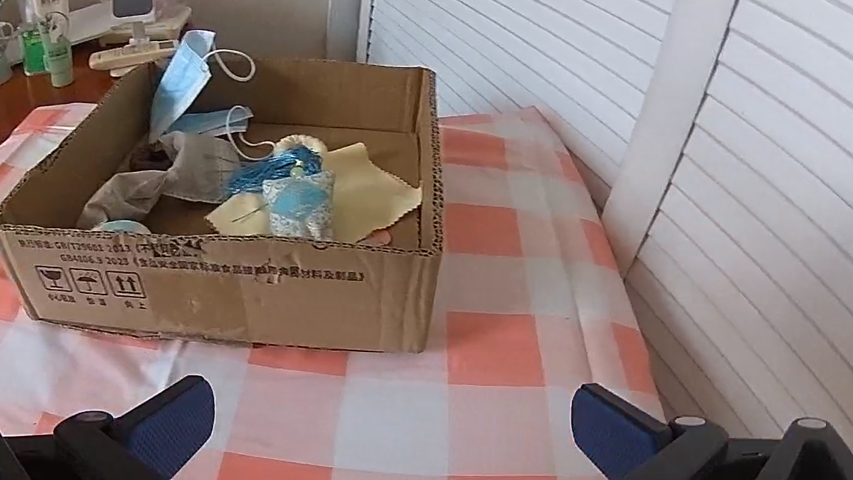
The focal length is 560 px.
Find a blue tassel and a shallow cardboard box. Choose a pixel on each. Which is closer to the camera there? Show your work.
Blue tassel: at (249, 179), depth ≈ 36.7 cm
Shallow cardboard box: at (179, 280), depth ≈ 26.5 cm
Compare the depths: 26.5 < 36.7
Closer: shallow cardboard box
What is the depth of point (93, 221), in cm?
29.1
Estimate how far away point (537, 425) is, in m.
0.28
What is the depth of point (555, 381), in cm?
30.0
